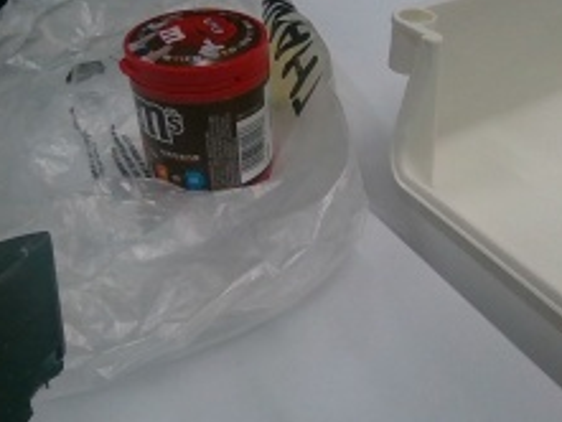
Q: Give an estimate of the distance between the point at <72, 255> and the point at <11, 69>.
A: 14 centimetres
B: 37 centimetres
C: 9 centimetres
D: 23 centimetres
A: A
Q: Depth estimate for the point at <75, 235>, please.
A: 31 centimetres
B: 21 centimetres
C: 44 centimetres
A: B
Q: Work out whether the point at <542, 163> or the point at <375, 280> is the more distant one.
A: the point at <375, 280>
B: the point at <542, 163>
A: B
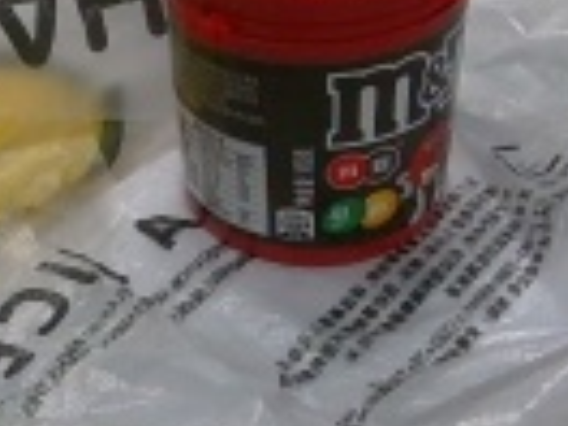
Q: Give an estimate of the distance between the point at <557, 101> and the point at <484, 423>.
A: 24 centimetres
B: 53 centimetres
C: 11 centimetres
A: C
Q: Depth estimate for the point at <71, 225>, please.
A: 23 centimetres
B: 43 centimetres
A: A
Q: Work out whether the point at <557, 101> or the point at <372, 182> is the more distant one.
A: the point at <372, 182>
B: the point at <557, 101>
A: B
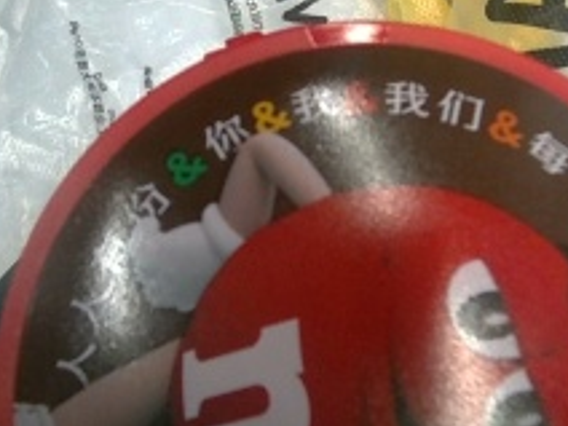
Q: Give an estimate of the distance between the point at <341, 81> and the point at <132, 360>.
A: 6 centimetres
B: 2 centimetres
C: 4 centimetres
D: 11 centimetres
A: C
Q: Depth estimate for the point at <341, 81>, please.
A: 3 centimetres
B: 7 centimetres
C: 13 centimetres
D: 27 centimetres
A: B
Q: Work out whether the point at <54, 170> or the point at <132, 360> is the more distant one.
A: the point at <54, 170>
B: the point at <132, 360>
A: A
